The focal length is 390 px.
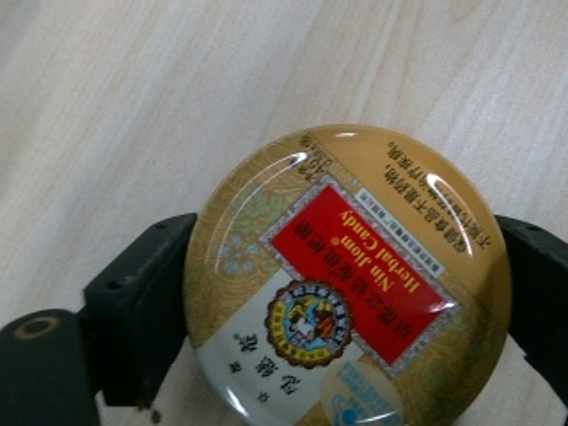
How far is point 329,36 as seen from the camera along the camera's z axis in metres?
0.114

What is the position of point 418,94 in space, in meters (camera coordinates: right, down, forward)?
(0.040, -0.035, 0.111)

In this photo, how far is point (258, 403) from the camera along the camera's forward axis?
0.075 metres

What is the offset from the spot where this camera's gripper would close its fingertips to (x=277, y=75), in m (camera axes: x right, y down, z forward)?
(-0.018, -0.048, 0.000)

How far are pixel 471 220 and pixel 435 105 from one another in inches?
1.82

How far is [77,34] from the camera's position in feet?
0.382

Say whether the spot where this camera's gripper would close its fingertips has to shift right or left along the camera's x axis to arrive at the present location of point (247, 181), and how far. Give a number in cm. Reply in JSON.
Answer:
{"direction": "left", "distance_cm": 2.3}

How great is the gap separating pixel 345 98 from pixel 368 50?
0.054ft

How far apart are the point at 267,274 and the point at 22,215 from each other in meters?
0.076

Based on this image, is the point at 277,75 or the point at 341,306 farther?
the point at 277,75

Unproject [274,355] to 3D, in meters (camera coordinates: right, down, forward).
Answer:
(-0.002, 0.030, 0.081)

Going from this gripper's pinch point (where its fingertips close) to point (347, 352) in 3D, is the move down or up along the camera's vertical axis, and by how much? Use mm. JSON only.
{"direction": "down", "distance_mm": 22}

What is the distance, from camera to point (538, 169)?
0.108m

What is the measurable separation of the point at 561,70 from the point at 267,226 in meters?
0.104

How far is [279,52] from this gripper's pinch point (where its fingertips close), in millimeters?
58

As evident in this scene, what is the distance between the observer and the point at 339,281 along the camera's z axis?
0.270 feet

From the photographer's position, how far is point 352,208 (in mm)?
84

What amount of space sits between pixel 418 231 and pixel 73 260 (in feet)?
0.301

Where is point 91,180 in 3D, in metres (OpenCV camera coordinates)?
(-0.054, -0.009, 0.112)

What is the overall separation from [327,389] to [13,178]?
0.103m

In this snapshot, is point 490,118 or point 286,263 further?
point 490,118

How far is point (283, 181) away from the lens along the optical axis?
76 mm

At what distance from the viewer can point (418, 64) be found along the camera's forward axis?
11.2 centimetres

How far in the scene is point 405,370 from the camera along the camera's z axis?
8.0cm
